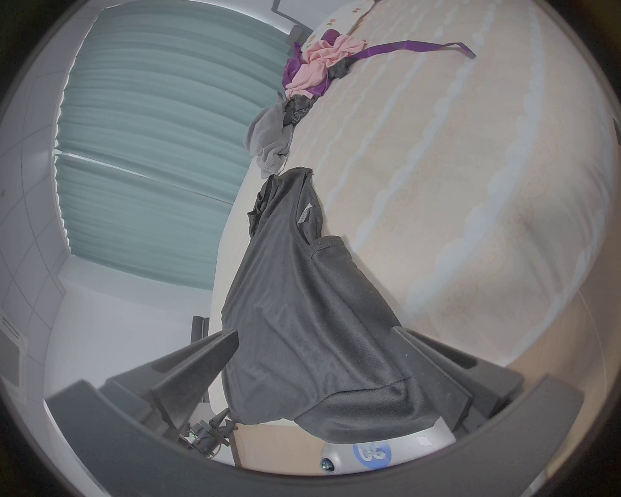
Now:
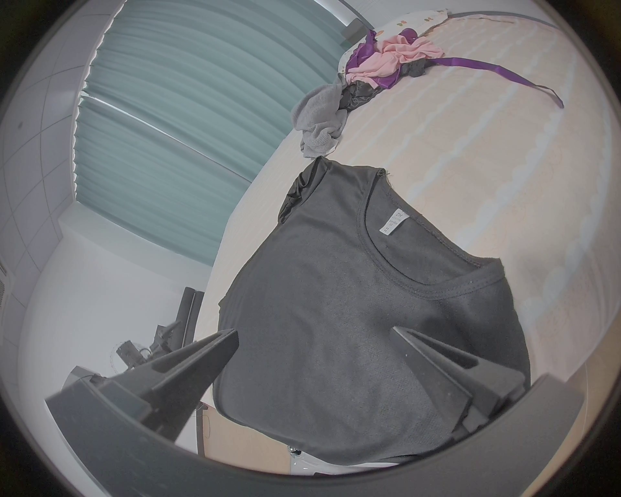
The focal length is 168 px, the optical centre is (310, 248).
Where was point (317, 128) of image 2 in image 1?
[264, 152]
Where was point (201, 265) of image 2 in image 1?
[203, 291]
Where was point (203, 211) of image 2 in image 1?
[194, 239]
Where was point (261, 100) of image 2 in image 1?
[225, 124]
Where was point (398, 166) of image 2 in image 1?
[322, 176]
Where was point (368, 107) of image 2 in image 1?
[307, 119]
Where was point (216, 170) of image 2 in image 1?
[198, 198]
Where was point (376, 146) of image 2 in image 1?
[309, 159]
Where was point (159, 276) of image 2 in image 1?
[165, 310]
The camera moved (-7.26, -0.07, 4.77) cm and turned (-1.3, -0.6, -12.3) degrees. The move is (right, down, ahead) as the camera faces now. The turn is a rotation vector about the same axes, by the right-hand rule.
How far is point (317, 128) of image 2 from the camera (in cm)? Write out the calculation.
Same point in image 1: (264, 152)
Lens distortion: too large to triangulate
Estimated depth ≈ 33.2 cm
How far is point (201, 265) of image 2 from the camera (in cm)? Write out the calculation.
Same point in image 1: (203, 291)
Lens distortion: too large to triangulate
Estimated depth ≈ 236.9 cm
